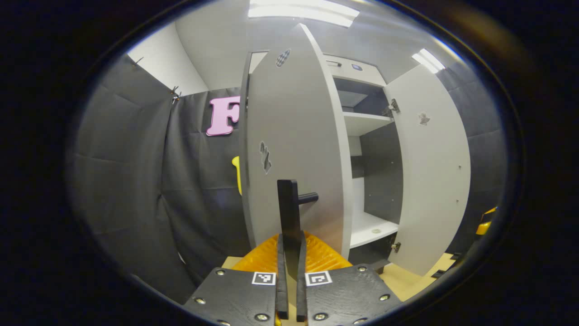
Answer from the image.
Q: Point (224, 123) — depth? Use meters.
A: That's 0.801 m.
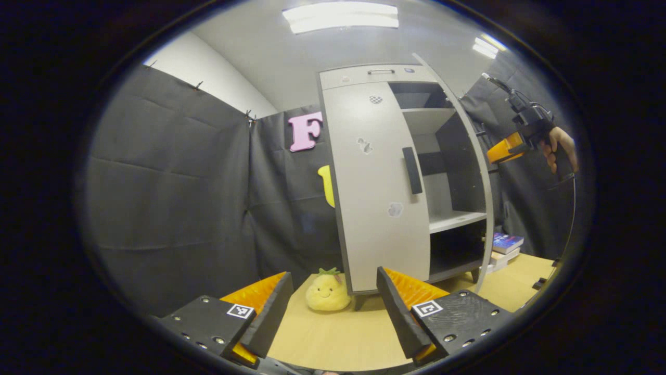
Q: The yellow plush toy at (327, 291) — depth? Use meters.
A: That's 0.584 m.
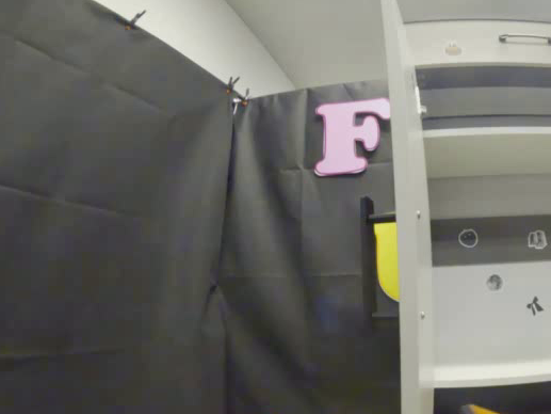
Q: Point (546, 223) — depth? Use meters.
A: That's 0.556 m.
